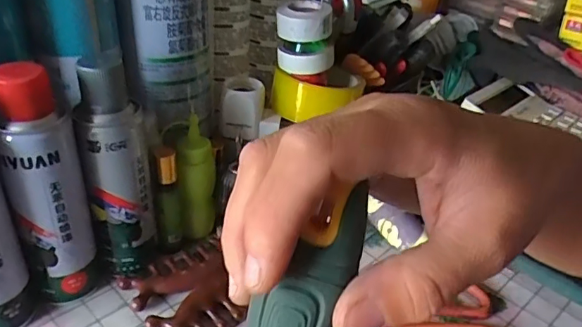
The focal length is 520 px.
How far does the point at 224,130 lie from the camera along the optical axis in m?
0.497

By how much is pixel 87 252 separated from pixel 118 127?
0.373ft

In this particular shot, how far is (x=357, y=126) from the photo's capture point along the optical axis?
0.491ft

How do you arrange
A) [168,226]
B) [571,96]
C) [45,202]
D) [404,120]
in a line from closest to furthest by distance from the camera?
[404,120] < [45,202] < [168,226] < [571,96]

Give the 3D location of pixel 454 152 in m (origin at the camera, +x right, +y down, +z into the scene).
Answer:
(0.051, -0.004, 0.161)

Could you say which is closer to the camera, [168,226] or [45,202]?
[45,202]

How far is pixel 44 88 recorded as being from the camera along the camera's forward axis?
34.6 cm

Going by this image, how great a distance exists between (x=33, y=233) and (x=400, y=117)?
321mm

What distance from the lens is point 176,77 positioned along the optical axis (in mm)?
439

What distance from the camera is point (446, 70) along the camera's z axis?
619mm

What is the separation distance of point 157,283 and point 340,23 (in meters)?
0.299

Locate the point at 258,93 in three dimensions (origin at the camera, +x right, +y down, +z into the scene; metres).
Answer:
(-0.031, -0.067, 0.492)

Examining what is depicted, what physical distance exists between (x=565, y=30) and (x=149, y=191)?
0.486m

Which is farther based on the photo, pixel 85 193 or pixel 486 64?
pixel 486 64

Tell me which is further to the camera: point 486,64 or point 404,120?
point 486,64

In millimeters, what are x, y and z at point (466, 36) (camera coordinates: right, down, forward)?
(229, -167, 668)

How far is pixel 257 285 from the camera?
145mm

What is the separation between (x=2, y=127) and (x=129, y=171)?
0.091 meters

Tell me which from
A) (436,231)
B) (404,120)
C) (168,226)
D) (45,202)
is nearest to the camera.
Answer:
(404,120)

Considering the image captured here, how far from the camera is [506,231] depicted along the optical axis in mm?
165

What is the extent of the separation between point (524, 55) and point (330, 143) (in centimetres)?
54.8

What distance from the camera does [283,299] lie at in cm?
15.6

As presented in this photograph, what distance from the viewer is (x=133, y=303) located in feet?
1.362
